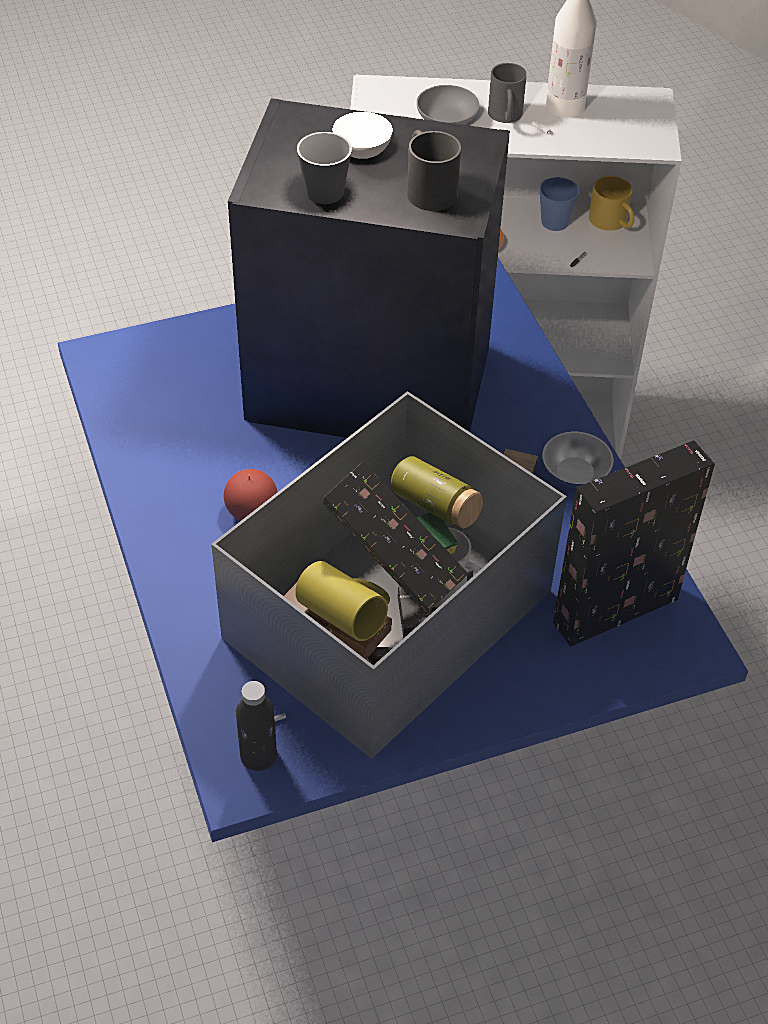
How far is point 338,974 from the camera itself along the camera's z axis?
2737mm

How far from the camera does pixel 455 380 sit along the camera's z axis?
237.4 centimetres

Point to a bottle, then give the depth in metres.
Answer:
(256, 728), 2.036 metres

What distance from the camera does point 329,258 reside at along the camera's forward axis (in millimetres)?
2238

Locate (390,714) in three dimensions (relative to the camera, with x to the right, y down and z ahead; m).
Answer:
(0.009, 0.276, 2.097)

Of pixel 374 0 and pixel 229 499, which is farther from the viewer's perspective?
pixel 374 0

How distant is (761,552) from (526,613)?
4.078 feet

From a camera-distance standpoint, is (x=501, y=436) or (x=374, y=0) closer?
(x=501, y=436)

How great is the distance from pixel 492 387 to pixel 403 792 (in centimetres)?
85.2

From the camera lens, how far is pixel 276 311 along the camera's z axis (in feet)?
7.674

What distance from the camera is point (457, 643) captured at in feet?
7.038

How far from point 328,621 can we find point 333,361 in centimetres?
47.9

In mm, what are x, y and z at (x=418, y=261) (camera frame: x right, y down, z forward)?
(49, -359, 2208)

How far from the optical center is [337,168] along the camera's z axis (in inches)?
84.44

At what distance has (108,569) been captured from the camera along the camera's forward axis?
331.3cm

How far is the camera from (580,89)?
291.7cm

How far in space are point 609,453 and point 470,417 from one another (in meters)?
0.230

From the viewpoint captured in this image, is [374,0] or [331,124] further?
[374,0]
